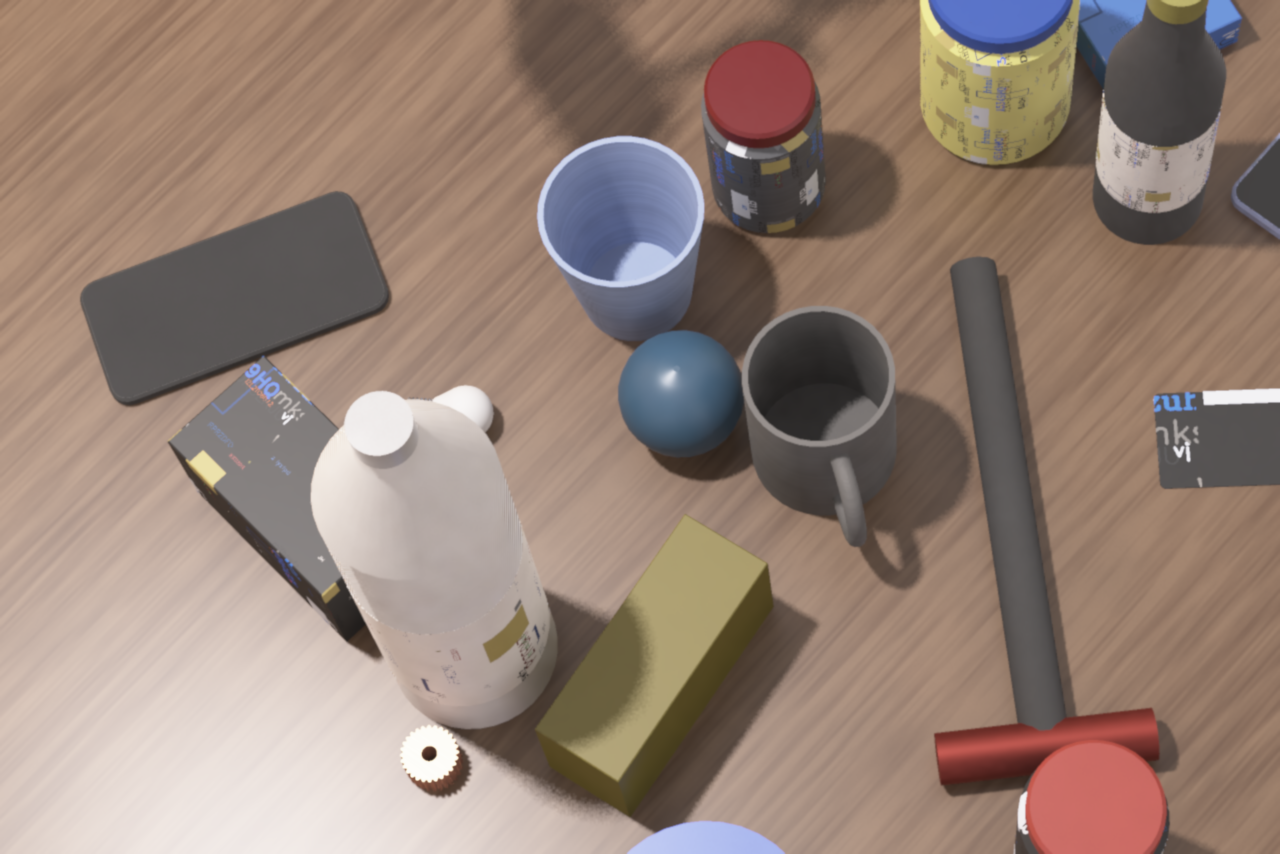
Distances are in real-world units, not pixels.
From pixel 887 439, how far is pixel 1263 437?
205 mm

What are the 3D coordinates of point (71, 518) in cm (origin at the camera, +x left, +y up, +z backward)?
(30.6, -4.9, -167.9)

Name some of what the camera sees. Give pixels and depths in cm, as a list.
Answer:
- mug [822, 399]: 166.5 cm
- bottle [1158, 124]: 156.0 cm

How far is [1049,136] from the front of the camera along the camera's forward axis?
1699 mm

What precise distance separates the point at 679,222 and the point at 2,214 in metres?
0.389

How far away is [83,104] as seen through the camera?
1776 millimetres

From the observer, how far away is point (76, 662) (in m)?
1.648

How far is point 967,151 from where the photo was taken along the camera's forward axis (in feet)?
5.577

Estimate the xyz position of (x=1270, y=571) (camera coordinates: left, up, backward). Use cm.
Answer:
(-32.6, -7.5, -161.2)

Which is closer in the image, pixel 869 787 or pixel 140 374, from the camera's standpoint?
pixel 869 787

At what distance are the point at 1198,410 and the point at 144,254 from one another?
58.4 centimetres

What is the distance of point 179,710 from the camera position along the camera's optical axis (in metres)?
1.633

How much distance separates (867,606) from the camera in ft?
5.324

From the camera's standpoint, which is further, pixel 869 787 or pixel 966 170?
pixel 966 170

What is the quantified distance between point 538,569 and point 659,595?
4.13 inches

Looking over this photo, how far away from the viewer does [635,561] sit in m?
1.643

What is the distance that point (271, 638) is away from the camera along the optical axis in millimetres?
1644

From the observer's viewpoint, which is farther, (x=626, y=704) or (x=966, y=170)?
(x=966, y=170)
